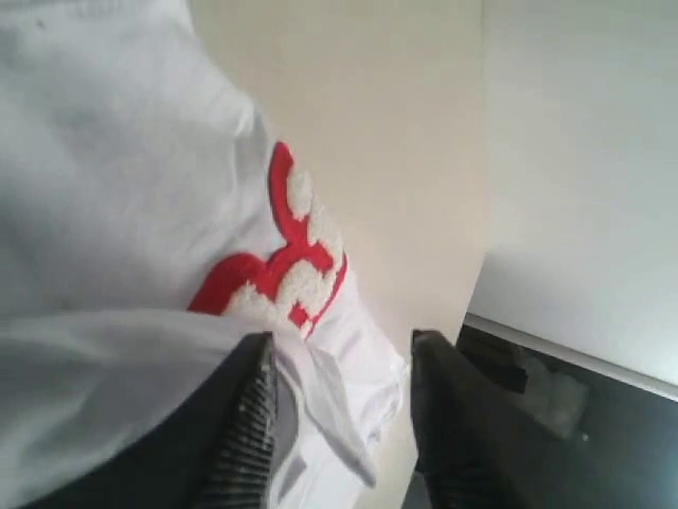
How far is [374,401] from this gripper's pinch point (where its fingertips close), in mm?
411

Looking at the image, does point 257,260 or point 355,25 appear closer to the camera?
point 257,260

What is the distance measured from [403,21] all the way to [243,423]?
0.318 m

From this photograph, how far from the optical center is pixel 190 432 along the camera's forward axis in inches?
3.03

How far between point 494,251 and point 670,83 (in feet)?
1.698

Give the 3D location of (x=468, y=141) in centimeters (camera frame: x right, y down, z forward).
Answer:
(15.0, -10.2, 59.5)

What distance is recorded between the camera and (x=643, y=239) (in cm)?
67.9

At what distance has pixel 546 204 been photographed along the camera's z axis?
2.372 feet

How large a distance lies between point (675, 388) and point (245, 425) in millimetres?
1235

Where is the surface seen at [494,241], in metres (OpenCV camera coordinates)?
(0.271, 0.018, 0.902)

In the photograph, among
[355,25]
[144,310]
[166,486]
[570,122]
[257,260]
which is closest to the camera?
[166,486]

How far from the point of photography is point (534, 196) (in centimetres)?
72.1

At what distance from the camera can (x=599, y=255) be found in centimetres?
77.0

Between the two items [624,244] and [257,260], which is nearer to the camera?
[257,260]

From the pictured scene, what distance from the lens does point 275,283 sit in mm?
195

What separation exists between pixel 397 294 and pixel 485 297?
69.6 centimetres

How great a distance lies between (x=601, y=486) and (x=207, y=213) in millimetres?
131

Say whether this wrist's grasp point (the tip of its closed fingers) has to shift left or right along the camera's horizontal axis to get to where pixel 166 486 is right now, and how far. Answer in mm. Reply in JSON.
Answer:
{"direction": "left", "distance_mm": 22}

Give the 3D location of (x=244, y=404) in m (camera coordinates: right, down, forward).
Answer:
(-0.016, 0.029, 0.088)

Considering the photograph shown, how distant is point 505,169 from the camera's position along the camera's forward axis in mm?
696

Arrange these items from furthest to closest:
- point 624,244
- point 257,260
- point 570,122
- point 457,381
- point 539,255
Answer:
point 539,255, point 624,244, point 570,122, point 257,260, point 457,381

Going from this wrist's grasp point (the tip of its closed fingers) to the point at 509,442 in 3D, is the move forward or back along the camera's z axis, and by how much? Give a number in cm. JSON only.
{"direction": "back", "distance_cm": 4.7}

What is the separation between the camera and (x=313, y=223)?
208mm

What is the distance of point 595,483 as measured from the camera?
6.2 cm

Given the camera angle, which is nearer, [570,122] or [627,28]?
[627,28]

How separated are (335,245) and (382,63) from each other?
0.158 metres

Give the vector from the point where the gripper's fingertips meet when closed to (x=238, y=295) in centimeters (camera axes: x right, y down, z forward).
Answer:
(-3.5, -1.0, 5.8)
